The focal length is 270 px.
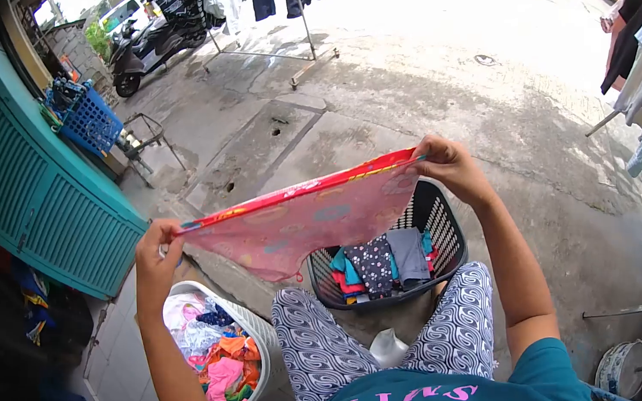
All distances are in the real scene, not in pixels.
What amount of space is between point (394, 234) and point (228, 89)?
2.05 metres

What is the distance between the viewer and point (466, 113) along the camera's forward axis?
1.43m

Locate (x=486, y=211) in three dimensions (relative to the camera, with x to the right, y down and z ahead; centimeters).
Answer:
(20.7, 1.5, 28.6)

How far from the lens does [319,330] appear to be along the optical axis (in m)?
0.52

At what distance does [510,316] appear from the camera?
0.892ft

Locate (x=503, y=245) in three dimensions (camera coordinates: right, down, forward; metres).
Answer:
(0.236, 0.060, 0.283)

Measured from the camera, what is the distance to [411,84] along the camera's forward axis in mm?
1647

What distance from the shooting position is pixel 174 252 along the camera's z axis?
0.29 metres

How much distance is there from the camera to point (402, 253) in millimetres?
860

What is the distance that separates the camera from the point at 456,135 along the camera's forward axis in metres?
1.35

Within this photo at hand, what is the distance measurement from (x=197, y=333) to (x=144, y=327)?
19.01 inches

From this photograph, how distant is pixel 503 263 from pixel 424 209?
60.5 cm

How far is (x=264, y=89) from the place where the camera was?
2.00m

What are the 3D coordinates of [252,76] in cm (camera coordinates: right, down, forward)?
(-66.0, -115.2, 223.1)

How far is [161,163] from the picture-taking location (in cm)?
155.6

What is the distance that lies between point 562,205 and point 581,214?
0.429ft

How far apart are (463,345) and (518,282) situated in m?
0.24

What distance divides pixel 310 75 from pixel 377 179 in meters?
1.88
